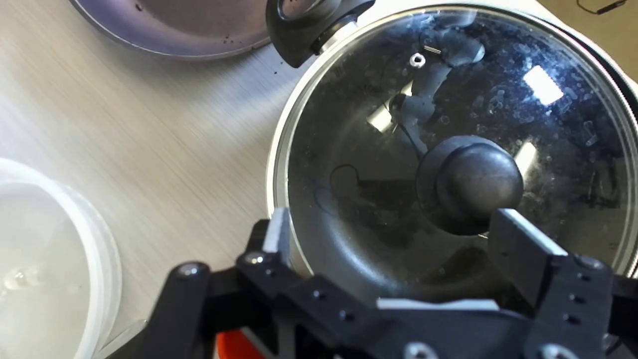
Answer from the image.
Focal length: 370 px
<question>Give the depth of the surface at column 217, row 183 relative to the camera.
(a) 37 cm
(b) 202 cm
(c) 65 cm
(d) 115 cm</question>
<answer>(a) 37 cm</answer>
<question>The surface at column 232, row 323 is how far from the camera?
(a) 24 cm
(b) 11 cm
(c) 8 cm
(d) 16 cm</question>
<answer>(b) 11 cm</answer>
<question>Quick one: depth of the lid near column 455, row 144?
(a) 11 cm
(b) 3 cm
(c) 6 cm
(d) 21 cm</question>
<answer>(d) 21 cm</answer>
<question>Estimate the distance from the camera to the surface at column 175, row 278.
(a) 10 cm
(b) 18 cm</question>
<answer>(a) 10 cm</answer>
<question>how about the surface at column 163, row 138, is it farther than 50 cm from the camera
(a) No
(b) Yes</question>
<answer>(a) No</answer>
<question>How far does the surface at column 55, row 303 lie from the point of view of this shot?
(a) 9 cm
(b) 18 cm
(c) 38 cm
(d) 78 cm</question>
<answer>(c) 38 cm</answer>
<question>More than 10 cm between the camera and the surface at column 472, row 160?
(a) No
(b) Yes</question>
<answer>(b) Yes</answer>
